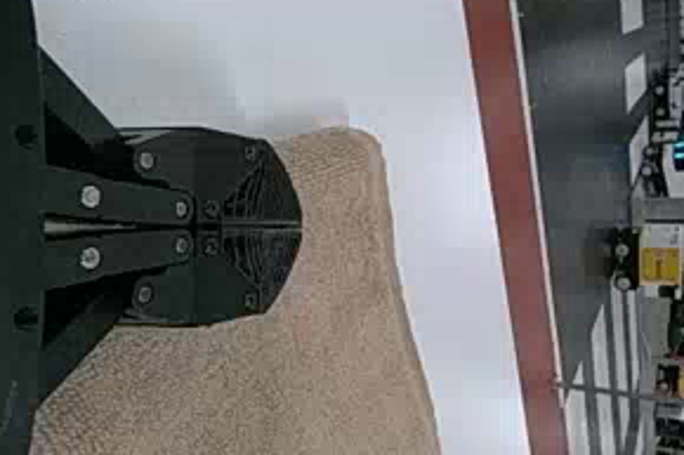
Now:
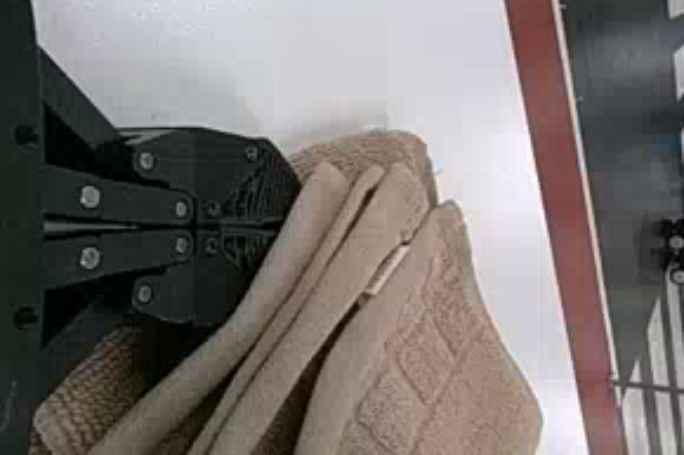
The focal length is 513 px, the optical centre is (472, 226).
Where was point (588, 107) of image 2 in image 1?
[542, 115]
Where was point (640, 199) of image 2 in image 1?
[588, 206]
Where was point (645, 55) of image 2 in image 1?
[598, 68]
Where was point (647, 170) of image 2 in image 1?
[596, 180]
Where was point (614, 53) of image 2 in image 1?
[569, 63]
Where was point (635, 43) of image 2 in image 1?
[589, 55]
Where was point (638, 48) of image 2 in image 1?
[591, 60]
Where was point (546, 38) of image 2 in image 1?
[503, 45]
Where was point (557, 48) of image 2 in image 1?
[514, 55]
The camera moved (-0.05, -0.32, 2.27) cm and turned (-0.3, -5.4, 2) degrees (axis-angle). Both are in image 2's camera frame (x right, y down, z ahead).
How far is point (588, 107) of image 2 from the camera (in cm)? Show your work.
Same point in image 1: (542, 115)
Lens distortion: small
With the camera's turn undone = (542, 115) rotated by (0.3, 5.4, -2) degrees = (588, 107)
Disparity in x = 588 - 588 = 0 px, too small to triangulate
Estimated depth: about 299.8 cm
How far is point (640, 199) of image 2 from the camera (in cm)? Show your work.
Same point in image 1: (588, 206)
Lens distortion: small
With the camera's turn undone = (588, 206) rotated by (0.3, 5.4, -2) degrees = (639, 198)
Disparity in x = 639 - 640 = -1 px, too small to triangulate
Estimated depth: about 395.0 cm
